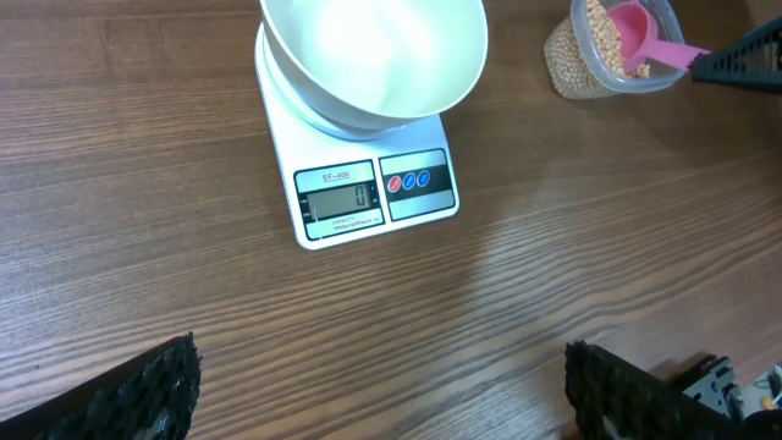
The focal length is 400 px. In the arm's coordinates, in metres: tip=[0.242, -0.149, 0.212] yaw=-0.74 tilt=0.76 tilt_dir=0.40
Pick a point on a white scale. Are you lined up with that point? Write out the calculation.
White scale: pixel (370, 183)
Spot straight below the gripper: (280, 324)
Gap right in the picture ≈ 0.062 m
Gap up in the picture ≈ 0.113 m
Picture right, in the arm's axes = (cos(yaw), sin(yaw)) = (cos(-0.74), sin(-0.74)) = (0.738, -0.674)
Picture up, in the arm's axes = (-sin(yaw), cos(yaw)) = (0.674, 0.738)
Move = gap right · picture right + gap up · picture up = 0.062 · (0.738, -0.674) + 0.113 · (0.674, 0.738) = (0.122, 0.042) m
New position = tip + move = (0.242, -0.149) + (0.122, 0.042) = (0.364, -0.107) m
Length of the move = √(0.122² + 0.042²) = 0.129 m
Lined up (within 0.02 m)? 0.129 ≥ 0.02, so no
